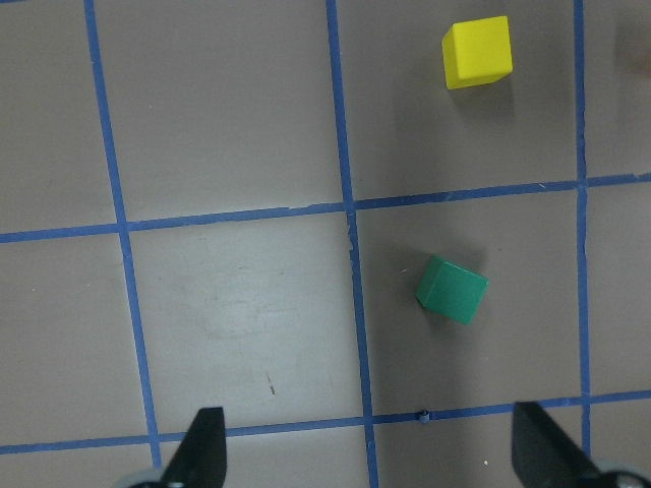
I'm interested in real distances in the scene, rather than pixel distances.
The distance of the point at [254, 288] from the point at [445, 193] is about 22 cm.
Relative to the camera, the point at [380, 198] sits at a depth of 49 cm.
The camera sees the point at [445, 193] at a depth of 49 cm.
From the viewpoint of this photo, the point at [254, 288] is 50 cm away.
The point at [93, 193] has a depth from the camera of 49 cm.
The point at [149, 443] is at a depth of 53 cm.
As far as I can tell, the point at [545, 307] is 50 cm from the camera.
As far as I can tell, the point at [125, 452] is 53 cm from the camera.
